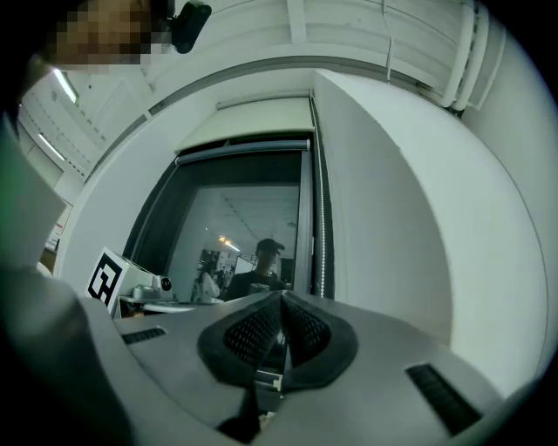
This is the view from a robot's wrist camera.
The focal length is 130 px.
What is the distance between the camera and the pale blind @ (261,120)?

578 millimeters or so.

Say the depth of point (163,235).

It's 402 millimeters away.

Camera distance of point (260,131)?

I'd estimate 518 millimeters.

Give me the range from the camera to point (297,156).

498 millimeters or so.

How much farther from the camera is point (196,260) than point (282,294)?

Around 251 millimeters, I think.

camera to point (247,227) distance pls

379 millimeters or so.

